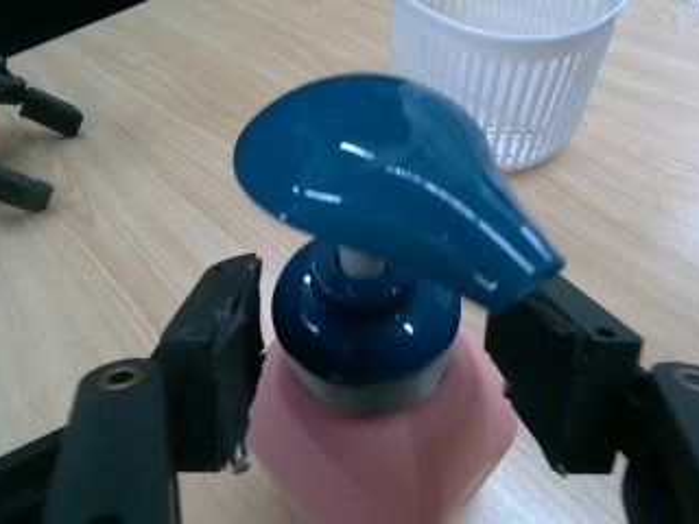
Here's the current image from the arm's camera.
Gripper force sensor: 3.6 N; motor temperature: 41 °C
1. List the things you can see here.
A pink pump bottle with a blue top, a white basket, black gripper fingers, some black parts at the left, and a wood-grain table.
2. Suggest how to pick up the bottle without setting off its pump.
Grip the body, not the pump head.
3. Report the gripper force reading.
3.6 N
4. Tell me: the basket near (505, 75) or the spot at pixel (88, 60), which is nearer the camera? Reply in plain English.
The closer one is the basket near (505, 75).
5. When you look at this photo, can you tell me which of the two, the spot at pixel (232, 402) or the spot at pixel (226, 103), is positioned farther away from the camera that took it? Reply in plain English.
That would be the spot at pixel (226, 103).
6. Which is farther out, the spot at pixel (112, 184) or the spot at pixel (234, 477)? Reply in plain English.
Probably the spot at pixel (112, 184).
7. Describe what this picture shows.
A pink bottle with a shiny blue pump top stands between black gripper fingers on a wood-grain table, with a white slatted basket behind it.
